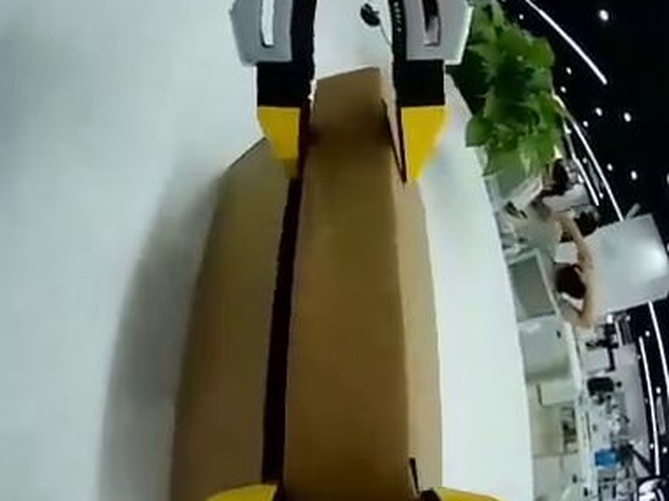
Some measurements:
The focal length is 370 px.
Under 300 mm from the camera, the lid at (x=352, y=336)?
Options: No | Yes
Yes
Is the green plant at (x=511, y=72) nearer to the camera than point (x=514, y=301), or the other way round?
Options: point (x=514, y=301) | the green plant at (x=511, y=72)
the green plant at (x=511, y=72)
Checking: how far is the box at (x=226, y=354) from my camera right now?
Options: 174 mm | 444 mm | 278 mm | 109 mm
174 mm
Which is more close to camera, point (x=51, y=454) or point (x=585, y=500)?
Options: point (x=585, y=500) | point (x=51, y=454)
point (x=51, y=454)
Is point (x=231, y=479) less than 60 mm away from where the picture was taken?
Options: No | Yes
No
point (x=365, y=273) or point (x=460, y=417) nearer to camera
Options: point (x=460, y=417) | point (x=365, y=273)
point (x=365, y=273)
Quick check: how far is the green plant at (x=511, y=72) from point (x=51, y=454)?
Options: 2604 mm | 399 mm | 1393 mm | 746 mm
746 mm
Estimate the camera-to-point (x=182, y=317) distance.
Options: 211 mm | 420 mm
211 mm
